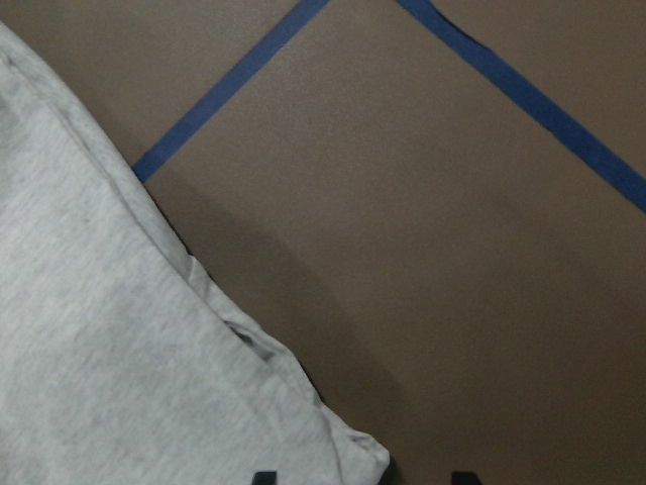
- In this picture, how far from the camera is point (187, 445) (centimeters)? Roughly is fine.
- 19cm
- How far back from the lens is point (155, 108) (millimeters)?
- 215mm
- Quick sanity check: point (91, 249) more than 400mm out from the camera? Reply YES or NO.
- NO
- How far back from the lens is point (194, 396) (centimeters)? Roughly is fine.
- 19cm
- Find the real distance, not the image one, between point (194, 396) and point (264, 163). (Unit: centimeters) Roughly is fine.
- 10cm
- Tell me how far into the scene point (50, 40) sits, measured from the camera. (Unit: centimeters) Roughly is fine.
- 23cm
